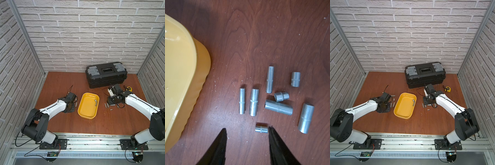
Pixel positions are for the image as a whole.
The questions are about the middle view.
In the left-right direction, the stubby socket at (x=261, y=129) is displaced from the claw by 2 centimetres right.
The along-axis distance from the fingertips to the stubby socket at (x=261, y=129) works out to 5 centimetres.
